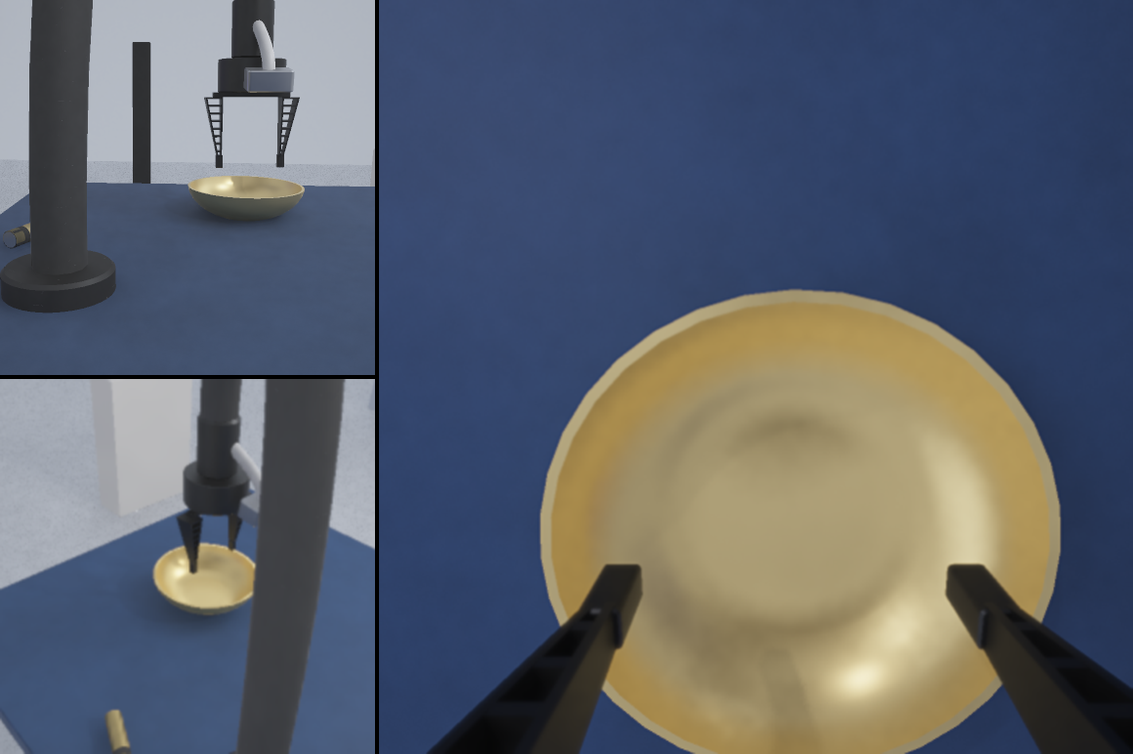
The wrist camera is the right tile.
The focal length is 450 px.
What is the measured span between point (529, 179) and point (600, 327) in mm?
53

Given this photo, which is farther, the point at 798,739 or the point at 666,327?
the point at 798,739

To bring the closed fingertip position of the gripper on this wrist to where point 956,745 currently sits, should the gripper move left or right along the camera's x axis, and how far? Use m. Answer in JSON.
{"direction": "right", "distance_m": 0.071}

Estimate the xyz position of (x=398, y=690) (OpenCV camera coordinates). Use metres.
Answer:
(-0.144, 0.126, 0.179)

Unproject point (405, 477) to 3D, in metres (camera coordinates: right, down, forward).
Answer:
(-0.130, 0.037, 0.166)

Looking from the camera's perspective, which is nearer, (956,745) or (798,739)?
(798,739)

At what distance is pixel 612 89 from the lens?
0.144 metres

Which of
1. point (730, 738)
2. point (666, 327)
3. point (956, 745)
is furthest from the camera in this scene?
point (956, 745)

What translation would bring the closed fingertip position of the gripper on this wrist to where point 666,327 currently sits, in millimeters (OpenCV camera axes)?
(-32, -59, 17)

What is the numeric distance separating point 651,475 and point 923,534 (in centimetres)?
9.7

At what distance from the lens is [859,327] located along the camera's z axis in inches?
5.07

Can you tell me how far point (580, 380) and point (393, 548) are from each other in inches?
3.93

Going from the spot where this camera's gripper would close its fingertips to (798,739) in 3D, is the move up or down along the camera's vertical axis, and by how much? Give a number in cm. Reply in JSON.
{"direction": "down", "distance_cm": 7.1}

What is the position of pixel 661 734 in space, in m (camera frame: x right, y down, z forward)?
(-0.029, 0.109, 0.136)

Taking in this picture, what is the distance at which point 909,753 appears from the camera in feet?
0.588

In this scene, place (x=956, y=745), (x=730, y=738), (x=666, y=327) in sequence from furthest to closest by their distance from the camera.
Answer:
(x=956, y=745), (x=730, y=738), (x=666, y=327)

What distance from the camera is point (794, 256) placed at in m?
0.151

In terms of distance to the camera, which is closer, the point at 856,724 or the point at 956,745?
the point at 856,724

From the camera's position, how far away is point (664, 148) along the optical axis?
0.146 meters

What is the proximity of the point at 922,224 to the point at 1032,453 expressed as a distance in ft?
0.258

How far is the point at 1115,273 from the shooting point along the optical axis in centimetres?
14.9

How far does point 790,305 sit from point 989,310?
3.06 inches

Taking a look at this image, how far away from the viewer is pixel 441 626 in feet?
0.573

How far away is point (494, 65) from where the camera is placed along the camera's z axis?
0.471 ft

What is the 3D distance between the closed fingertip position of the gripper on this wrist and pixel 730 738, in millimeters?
82

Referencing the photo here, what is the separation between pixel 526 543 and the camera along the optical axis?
0.553 ft
